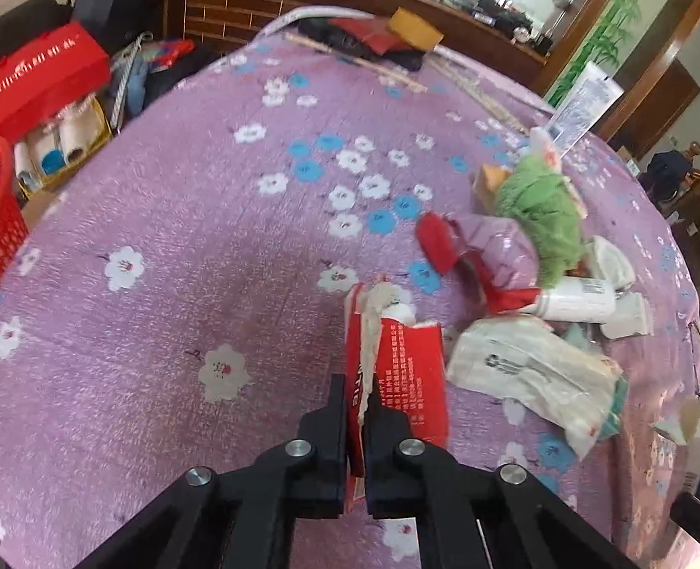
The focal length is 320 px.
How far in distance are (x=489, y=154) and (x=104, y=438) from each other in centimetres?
38.8

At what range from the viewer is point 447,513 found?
0.172 feet

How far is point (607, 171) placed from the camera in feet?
1.598

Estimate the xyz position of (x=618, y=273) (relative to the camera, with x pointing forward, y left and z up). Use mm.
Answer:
(191, -212, 11)

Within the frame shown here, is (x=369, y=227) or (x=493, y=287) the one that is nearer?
(x=493, y=287)

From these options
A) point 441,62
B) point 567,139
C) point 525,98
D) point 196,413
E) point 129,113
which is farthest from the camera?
point 129,113

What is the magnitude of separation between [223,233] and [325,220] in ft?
0.201

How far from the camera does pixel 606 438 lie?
0.167 meters

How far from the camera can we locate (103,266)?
0.450 feet

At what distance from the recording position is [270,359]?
144 mm

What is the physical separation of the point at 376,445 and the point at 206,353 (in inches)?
3.62

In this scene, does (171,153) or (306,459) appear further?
(171,153)

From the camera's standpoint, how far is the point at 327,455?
77 millimetres

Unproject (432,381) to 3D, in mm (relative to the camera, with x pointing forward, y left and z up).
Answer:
(124, -33, -39)

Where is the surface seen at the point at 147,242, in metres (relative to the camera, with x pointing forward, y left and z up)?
(0.153, 0.112, 0.024)

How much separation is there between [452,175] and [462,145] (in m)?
0.065

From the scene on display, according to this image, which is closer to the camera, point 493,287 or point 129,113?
point 493,287

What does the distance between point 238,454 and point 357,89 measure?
0.335 metres

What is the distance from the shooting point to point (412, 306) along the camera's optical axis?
178mm

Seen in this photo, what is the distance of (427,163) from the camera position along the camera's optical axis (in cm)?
25.7

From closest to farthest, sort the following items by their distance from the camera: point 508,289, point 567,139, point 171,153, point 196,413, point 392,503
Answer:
point 392,503
point 196,413
point 508,289
point 171,153
point 567,139

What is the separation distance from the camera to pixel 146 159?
180 mm

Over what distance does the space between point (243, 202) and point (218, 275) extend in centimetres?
5.3
